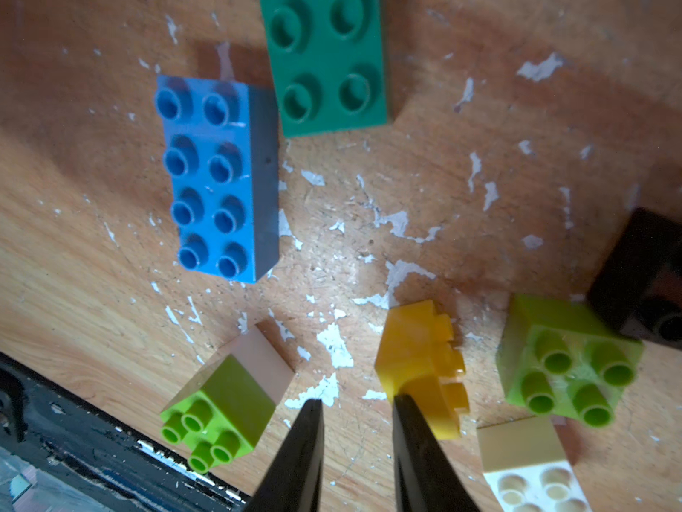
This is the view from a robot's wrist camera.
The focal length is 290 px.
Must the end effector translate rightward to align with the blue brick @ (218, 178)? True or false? false
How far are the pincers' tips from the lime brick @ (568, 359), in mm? 69
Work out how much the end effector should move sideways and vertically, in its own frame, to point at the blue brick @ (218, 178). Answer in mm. left by 48, up by 65
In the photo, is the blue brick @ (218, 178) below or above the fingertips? above
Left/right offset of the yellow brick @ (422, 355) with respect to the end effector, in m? right by 0.020
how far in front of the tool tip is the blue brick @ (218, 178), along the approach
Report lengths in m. 0.034
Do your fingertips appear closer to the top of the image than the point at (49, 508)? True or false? true
